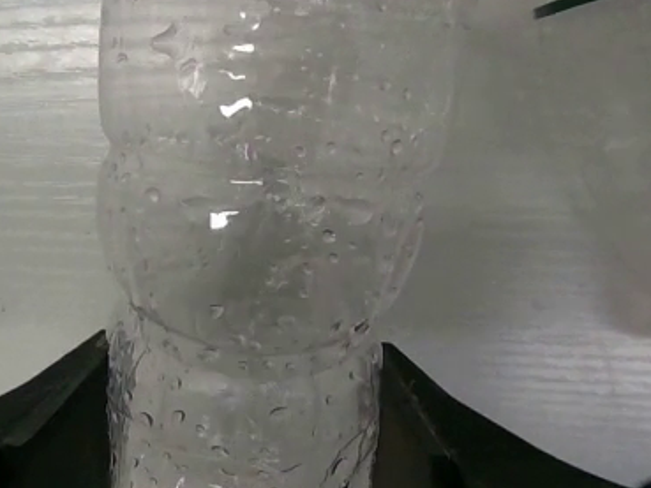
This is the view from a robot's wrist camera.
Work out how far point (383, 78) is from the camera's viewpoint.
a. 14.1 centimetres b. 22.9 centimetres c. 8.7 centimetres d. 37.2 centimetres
a. 14.1 centimetres
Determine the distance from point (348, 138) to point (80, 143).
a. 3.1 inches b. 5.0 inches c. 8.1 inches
a. 3.1 inches
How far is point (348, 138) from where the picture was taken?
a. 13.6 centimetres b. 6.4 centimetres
a. 13.6 centimetres
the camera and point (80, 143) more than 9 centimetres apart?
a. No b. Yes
b. Yes
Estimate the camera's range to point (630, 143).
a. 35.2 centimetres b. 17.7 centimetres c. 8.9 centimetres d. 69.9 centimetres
b. 17.7 centimetres
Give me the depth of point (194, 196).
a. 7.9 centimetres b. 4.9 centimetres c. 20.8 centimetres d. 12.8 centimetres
d. 12.8 centimetres
